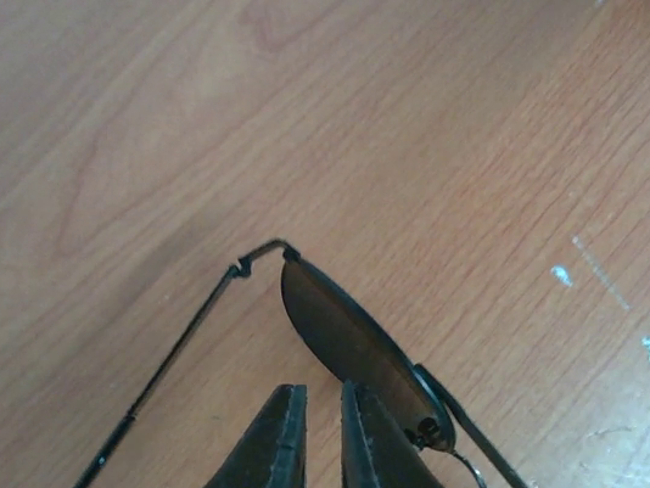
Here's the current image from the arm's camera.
From the viewpoint of this photo, the point at (x=11, y=241) is 16.3cm away.
The Euclidean distance from the point at (x=26, y=95) to the point at (x=216, y=72) measures 7.2cm.
Seen from the camera, the point at (x=373, y=111) lies at a depth of 17.5cm.
